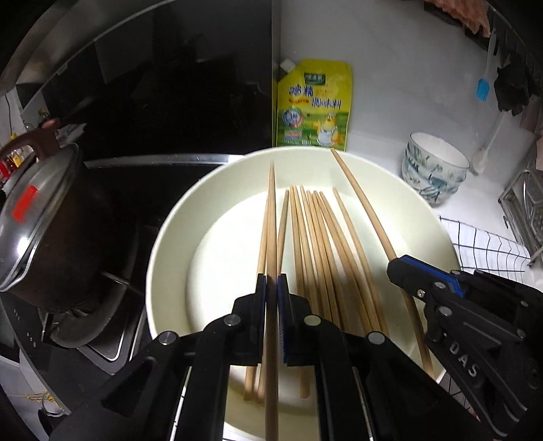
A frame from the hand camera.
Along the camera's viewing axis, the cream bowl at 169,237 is 0.170m out.
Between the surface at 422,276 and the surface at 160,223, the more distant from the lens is the surface at 160,223.
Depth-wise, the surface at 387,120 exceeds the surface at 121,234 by 0.103m.
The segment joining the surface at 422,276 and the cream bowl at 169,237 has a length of 0.197m.
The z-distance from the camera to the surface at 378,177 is 0.224m.
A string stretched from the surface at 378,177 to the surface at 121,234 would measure 0.316m.
